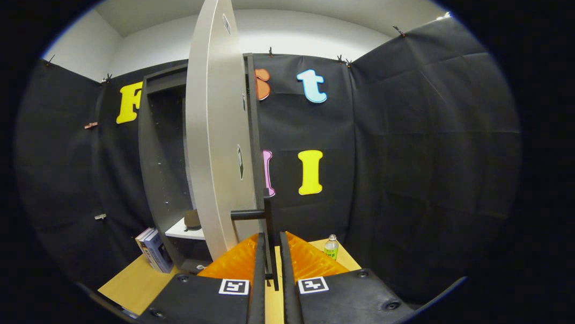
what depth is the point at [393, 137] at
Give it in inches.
35.1 inches.
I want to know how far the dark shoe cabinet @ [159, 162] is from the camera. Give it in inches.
18.9 inches.
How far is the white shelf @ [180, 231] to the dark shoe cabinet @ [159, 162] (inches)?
11.2 inches.
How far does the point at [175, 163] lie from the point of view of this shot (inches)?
22.9 inches.
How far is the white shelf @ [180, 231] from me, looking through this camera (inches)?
19.1 inches.
